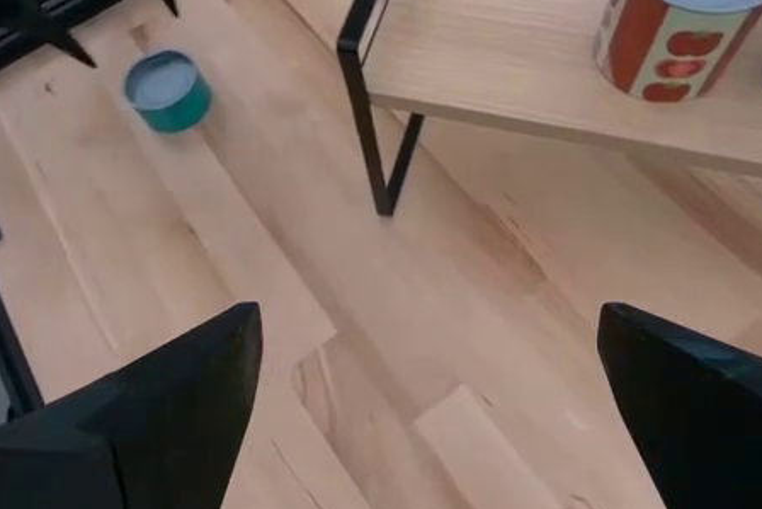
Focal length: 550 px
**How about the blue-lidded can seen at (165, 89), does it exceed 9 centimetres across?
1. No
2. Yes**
1

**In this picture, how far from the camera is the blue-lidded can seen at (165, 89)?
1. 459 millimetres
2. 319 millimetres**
1

